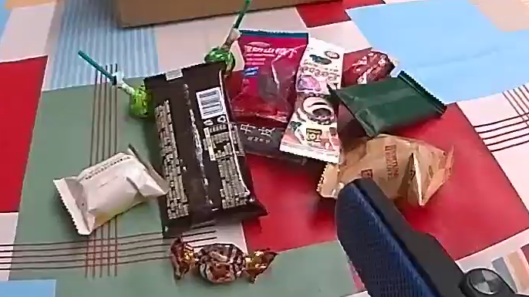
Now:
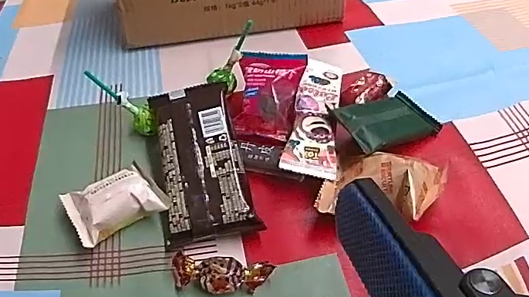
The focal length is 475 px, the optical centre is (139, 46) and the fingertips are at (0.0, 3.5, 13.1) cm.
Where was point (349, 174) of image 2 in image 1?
[352, 158]
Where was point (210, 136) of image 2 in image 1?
[208, 117]
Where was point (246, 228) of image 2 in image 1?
[246, 214]
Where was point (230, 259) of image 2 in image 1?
[231, 246]
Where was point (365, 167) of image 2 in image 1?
[369, 150]
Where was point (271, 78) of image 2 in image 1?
[271, 57]
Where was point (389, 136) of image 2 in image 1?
[393, 118]
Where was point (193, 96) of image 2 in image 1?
[190, 77]
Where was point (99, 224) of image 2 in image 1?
[95, 210]
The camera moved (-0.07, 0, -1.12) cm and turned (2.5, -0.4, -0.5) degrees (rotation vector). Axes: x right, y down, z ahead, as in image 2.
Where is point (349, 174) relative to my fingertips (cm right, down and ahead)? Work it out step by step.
In image 1: (352, 158)
Lens distortion: too large to triangulate
Depth by eye ≈ 28.0 cm
Right of the camera ≈ 13.7 cm
Down from the camera ≈ 8.3 cm
Offset = (right, down, depth) − fingertips = (13.7, 8.3, 28.0) − (0.0, 3.5, 13.1) = (13.7, 4.8, 14.9) cm
If I closed now, would that point be between the fingertips? no
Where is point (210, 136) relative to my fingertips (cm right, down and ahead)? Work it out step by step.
In image 1: (208, 117)
Lens distortion: small
With the camera's turn undone = (208, 117) rotated by (-2.5, 0.4, 0.5) degrees = (211, 139)
Disparity in y = 139 − 136 = 3 px, too small to triangulate
Depth by eye ≈ 32.1 cm
Right of the camera = (x − centre x) × depth ÷ focal length = (210 − 139) × 32.1 ÷ 475 = 4.8 cm
Down from the camera = (y − centre y) × depth ÷ focal length = (136 − 46) × 32.1 ÷ 475 = 6.1 cm
Offset = (right, down, depth) − fingertips = (4.8, 6.1, 32.1) − (0.0, 3.5, 13.1) = (4.8, 2.6, 19.0) cm
If I closed now, would that point be between the fingertips? no
